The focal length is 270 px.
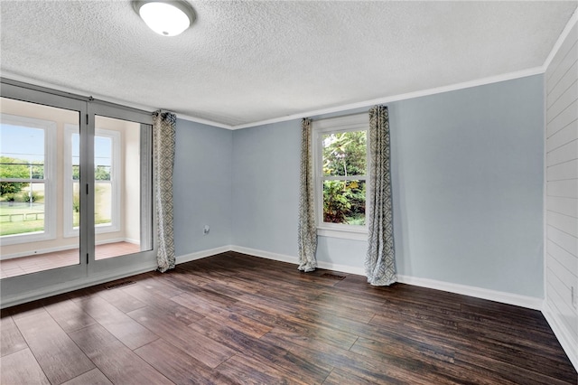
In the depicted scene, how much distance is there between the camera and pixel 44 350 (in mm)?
2107

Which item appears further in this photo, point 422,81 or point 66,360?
point 422,81

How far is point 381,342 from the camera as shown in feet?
7.22

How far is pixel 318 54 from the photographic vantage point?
2414mm

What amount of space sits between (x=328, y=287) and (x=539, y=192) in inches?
98.0

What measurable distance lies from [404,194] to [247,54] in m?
2.53

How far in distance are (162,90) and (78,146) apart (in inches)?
50.8

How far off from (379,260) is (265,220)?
2168 millimetres

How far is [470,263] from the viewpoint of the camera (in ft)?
10.2

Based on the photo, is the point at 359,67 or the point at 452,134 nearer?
the point at 359,67

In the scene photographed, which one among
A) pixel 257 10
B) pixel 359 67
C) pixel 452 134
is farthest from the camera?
pixel 452 134

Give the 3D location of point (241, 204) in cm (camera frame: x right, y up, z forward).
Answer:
(-93, -24, 523)

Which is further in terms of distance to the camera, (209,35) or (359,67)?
(359,67)

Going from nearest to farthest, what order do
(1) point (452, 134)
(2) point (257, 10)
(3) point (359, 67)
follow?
(2) point (257, 10) → (3) point (359, 67) → (1) point (452, 134)

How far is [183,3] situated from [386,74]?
2.06 metres

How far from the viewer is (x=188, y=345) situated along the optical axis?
2180 mm

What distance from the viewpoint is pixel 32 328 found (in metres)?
2.43

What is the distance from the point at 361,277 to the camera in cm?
376

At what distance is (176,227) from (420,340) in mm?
3737

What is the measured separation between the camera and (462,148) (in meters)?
3.13

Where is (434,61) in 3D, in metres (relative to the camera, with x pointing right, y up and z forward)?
(1.39, 1.25, 2.55)

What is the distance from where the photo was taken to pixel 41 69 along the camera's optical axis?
2.70 metres

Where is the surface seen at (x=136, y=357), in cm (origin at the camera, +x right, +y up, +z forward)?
(-115, -124, 202)
